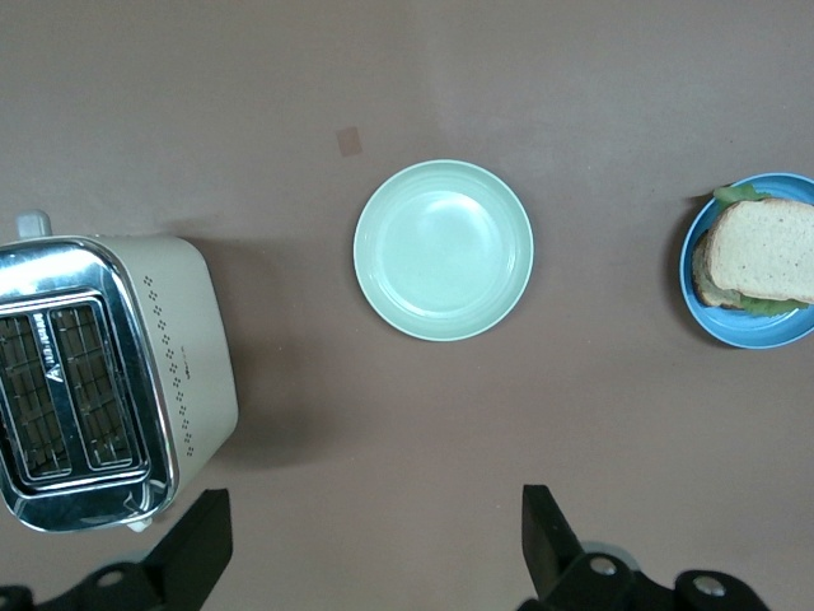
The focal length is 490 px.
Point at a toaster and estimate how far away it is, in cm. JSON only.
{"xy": [120, 401], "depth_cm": 40.5}
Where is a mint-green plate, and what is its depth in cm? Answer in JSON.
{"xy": [445, 242], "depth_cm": 56.0}
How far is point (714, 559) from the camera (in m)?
0.633
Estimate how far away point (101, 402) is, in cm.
41.2
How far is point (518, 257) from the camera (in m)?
0.558
